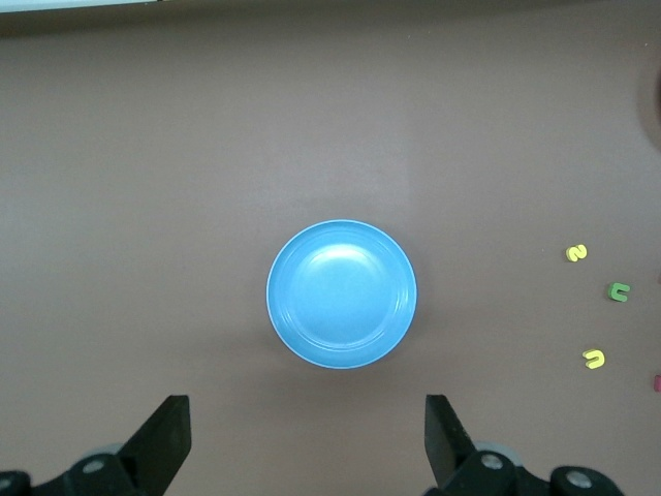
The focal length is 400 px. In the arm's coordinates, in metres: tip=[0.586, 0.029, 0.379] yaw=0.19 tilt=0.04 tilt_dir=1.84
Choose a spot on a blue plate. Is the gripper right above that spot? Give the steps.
Blue plate: pixel (342, 293)
Where the gripper would land: (327, 285)
Gap right in the image ≈ 0.020 m
Gap up in the image ≈ -0.012 m
Image right, in the arm's axes = (cos(yaw), sin(yaw)) = (cos(0.19), sin(0.19)) = (0.982, 0.189)
Image up, in the arm's axes = (-sin(yaw), cos(yaw)) = (-0.189, 0.982)
Move = gap right · image right + gap up · image up = 0.020 · (0.982, 0.189) + (-0.012) · (-0.189, 0.982) = (0.022, -0.008) m
New position = tip + move = (0.586, 0.029) + (0.022, -0.008) = (0.608, 0.021) m
Distance to move = √(0.022² + (-0.008)²) = 0.023 m
Lined up (within 0.02 m)? 0.023 ≥ 0.02, so no
